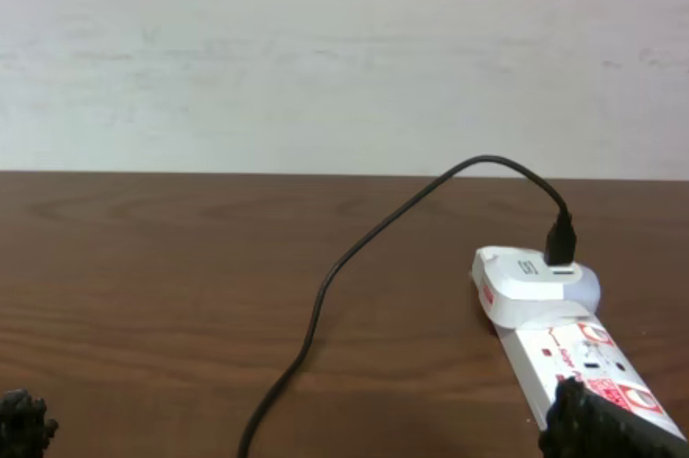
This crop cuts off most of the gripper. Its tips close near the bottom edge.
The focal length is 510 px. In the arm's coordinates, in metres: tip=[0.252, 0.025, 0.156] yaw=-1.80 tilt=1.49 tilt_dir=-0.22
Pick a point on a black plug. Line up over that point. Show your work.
Black plug: at (560, 245)
Going straight down, the gripper lands: below the picture
Offset right in the picture ~ 0.174 m
Offset up in the picture ~ 0.222 m
Picture right, in the arm's axes = (cos(yaw), sin(yaw)) = (cos(-1.80), sin(-1.80)) = (-0.227, -0.974)
Picture up, in the arm's axes = (-sin(yaw), cos(yaw)) = (0.974, -0.227)
Move = offset right * picture right + offset up * picture up = 0.174 * (-0.227, -0.974) + 0.222 * (0.974, -0.227) = (0.177, -0.220) m
Target = tip + move = (0.252, 0.025) + (0.177, -0.220) = (0.429, -0.195) m
Length of the move = sqrt(0.177**2 + (-0.220)**2) = 0.282 m
Lined up before moving (within 0.02 m)? 0.282 >= 0.02, so no
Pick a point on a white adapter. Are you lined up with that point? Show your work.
White adapter: at (540, 299)
Going straight down, the gripper lands: below the picture
Offset right in the picture ~ 0.156 m
Offset up in the picture ~ 0.199 m
Picture right, in the arm's axes = (cos(yaw), sin(yaw)) = (cos(-1.80), sin(-1.80)) = (-0.227, -0.974)
Picture up, in the arm's axes = (-sin(yaw), cos(yaw)) = (0.974, -0.227)
Move = offset right * picture right + offset up * picture up = 0.156 * (-0.227, -0.974) + 0.199 * (0.974, -0.227) = (0.158, -0.197) m
Target = tip + move = (0.252, 0.025) + (0.158, -0.197) = (0.410, -0.172) m
Length of the move = sqrt(0.158**2 + (-0.197)**2) = 0.253 m
Lined up (within 0.02 m)? 0.253 >= 0.02, so no
